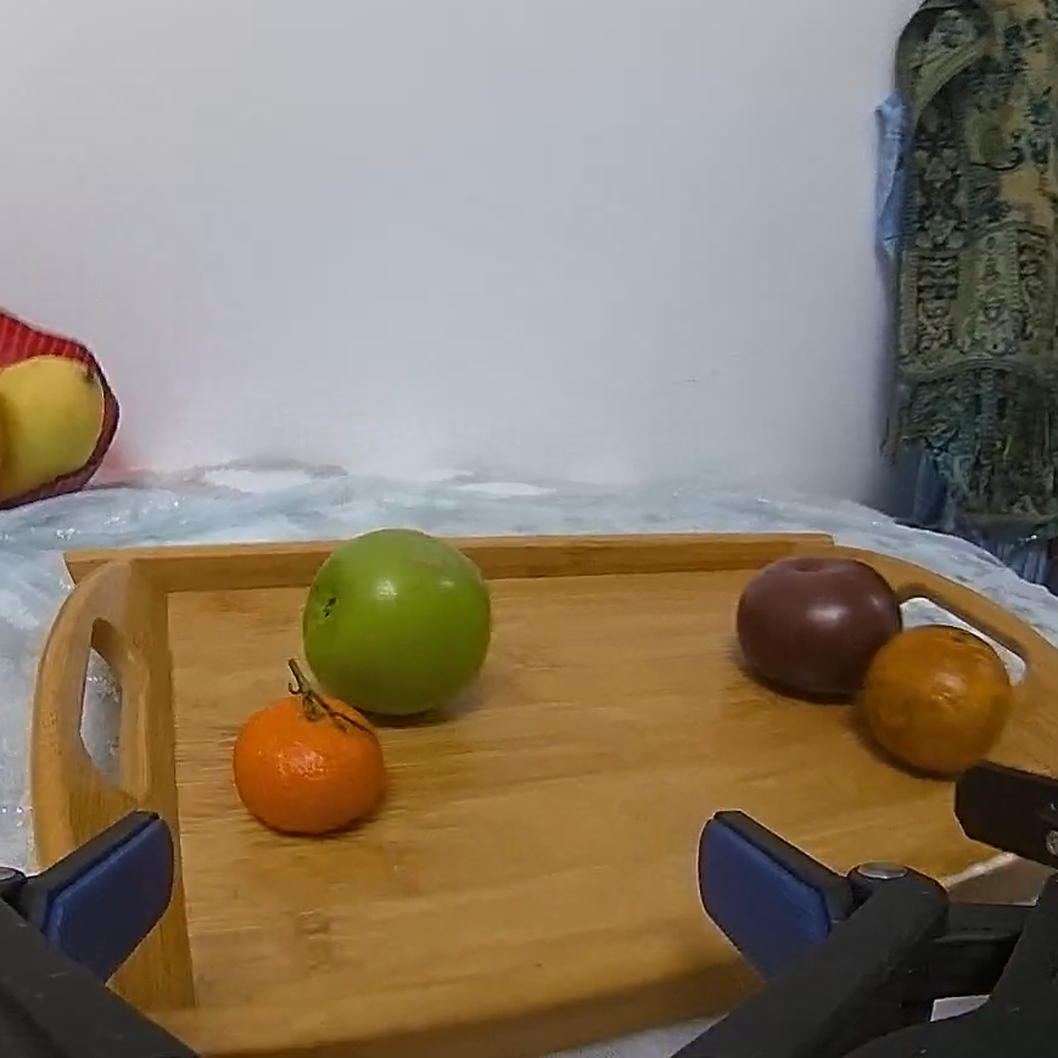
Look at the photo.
Between the claim that the dark purple fruit at x=816, y=622 is further left than the small tangerine at x=311, y=771 and the claim that the small tangerine at x=311, y=771 is further left than the dark purple fruit at x=816, y=622, which is correct, the first claim or the second claim?
Answer: The second claim
After a 90-degree clockwise rotation of the image, is the green apple positioned below or above the dark purple fruit at x=816, y=622?
Answer: Above
Which direction, as seen by the camera, would carry the brownish orange at x=935, y=697 away from the green apple rather than toward it: right or left?
Answer: Right
With x increasing rightward in the image, would sorting the list [the small tangerine at x=311, y=771, the brownish orange at x=935, y=697] by ascending x leave it unchanged?
Answer: Yes
